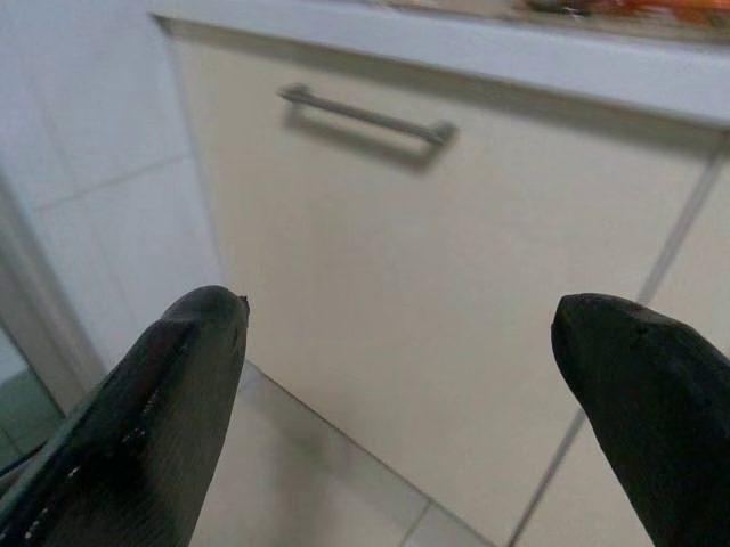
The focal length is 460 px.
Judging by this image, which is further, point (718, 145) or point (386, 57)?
point (386, 57)

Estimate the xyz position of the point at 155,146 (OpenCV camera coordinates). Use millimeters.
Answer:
(-309, -180, 685)

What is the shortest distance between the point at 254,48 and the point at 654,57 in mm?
360

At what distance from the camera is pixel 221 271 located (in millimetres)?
777

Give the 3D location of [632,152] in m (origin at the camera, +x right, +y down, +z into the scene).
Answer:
(0.187, -0.080, 0.319)

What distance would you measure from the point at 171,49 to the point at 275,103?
0.166m

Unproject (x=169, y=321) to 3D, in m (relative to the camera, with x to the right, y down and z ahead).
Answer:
(-0.032, 0.009, 0.077)

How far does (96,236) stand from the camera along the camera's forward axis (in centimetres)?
66.9

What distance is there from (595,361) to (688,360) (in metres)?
0.020

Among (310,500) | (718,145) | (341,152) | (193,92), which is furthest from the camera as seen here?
(310,500)

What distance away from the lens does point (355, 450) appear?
0.872 m

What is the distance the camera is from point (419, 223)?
46.7 cm

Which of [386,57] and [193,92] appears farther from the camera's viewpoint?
[193,92]

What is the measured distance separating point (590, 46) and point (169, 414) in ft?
1.092

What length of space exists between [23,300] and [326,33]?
1.855ft

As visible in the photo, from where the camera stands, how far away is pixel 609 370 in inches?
3.23

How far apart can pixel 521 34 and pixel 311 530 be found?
795 millimetres

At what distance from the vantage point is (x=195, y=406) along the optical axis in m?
0.072

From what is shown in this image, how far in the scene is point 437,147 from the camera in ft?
1.331

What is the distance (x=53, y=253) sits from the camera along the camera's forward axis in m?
0.633

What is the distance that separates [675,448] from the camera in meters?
0.066

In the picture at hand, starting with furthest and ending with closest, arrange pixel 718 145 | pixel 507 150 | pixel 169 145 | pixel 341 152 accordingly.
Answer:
pixel 169 145
pixel 341 152
pixel 507 150
pixel 718 145

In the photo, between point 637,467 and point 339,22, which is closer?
point 637,467
